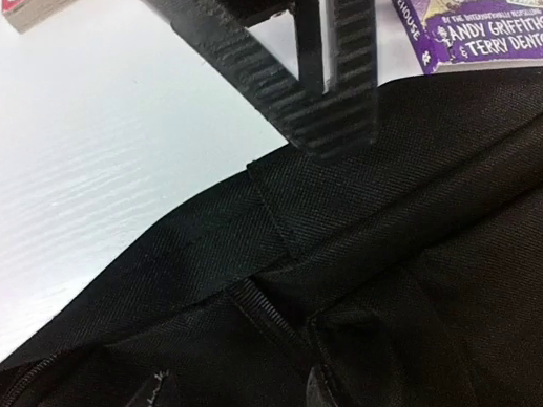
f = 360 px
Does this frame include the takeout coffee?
No

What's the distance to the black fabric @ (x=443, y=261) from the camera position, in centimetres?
12.8

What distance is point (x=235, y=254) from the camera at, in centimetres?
11.8

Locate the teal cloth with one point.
Teal cloth not found

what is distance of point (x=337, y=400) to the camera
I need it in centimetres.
7.2

